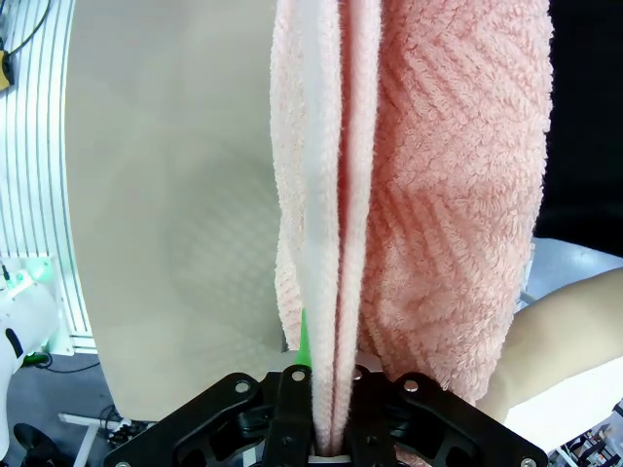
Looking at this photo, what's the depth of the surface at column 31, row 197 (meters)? 0.553 meters
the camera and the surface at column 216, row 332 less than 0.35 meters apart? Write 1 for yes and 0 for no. 0
